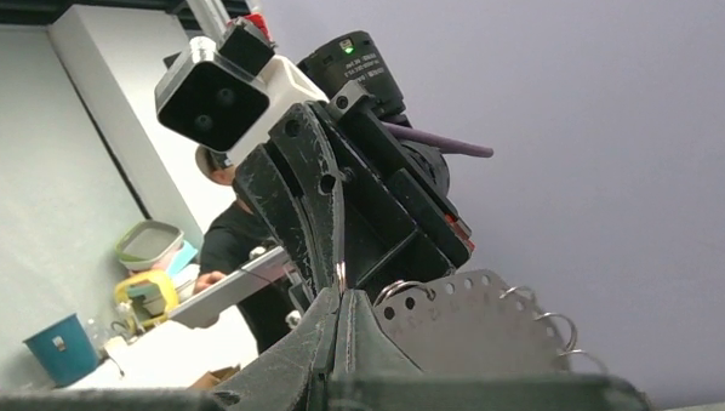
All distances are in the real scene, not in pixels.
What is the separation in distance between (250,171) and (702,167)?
1.668 ft

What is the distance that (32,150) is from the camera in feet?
9.55

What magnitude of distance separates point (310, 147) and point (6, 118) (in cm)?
331.0

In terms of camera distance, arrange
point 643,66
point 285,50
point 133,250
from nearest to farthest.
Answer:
1. point 643,66
2. point 285,50
3. point 133,250

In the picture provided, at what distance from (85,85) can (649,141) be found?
136.69 inches

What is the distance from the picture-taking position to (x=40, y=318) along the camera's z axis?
2585 mm

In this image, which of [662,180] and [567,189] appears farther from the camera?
[567,189]

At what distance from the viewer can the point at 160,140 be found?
3.23 m

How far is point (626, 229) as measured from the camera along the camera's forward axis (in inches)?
23.52

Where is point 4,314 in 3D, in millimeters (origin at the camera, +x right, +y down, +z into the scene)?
(-1703, 519, 2470)

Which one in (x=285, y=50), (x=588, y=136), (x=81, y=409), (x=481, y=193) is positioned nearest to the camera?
(x=81, y=409)

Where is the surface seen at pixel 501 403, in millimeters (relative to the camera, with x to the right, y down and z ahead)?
(9, 12, 32)

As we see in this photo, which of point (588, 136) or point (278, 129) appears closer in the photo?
point (278, 129)

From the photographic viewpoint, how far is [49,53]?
3246mm

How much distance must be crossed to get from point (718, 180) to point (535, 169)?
0.609 feet

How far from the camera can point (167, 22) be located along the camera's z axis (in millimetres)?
3713

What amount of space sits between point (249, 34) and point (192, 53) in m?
0.03

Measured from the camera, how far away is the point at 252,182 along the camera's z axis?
0.24 m

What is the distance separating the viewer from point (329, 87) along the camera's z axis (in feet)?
1.03

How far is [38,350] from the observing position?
238.7cm

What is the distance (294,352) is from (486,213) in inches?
23.62

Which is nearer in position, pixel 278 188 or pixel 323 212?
pixel 323 212

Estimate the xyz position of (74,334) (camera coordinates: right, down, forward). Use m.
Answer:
(-1.364, 0.609, 2.462)
